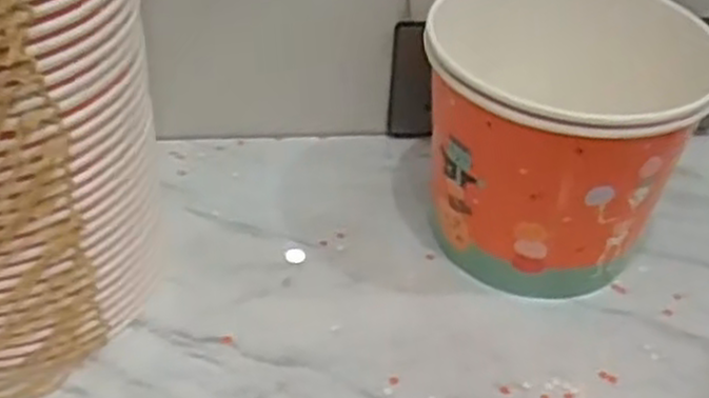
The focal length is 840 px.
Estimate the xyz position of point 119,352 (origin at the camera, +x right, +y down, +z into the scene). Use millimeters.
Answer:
(-127, 83, 460)

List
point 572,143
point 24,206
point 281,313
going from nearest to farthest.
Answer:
point 24,206 < point 572,143 < point 281,313

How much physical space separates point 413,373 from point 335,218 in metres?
0.128

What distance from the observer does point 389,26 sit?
57.2cm

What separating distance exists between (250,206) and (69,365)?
0.156 m

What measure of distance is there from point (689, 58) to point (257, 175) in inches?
11.32

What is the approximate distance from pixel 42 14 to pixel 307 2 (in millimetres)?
236

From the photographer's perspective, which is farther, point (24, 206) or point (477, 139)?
point (477, 139)

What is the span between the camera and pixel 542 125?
1.379 ft

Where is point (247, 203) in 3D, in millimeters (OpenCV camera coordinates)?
(-71, 3, 556)

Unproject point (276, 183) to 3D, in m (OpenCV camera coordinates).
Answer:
(-0.053, -0.010, 0.576)

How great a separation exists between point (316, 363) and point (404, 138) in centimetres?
22.1

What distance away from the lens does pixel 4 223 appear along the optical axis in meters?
0.381

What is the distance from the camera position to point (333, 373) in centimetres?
45.8

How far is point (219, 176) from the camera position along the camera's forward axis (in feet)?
1.896

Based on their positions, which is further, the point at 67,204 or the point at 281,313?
the point at 281,313

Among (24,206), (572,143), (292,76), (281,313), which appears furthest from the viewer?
(292,76)

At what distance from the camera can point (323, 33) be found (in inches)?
22.41

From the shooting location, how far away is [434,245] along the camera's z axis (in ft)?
1.769

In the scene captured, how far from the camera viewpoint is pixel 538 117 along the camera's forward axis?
0.420 metres

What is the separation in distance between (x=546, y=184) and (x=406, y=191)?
5.90 inches

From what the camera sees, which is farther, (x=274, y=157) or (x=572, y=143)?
(x=274, y=157)

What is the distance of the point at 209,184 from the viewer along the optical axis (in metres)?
0.570
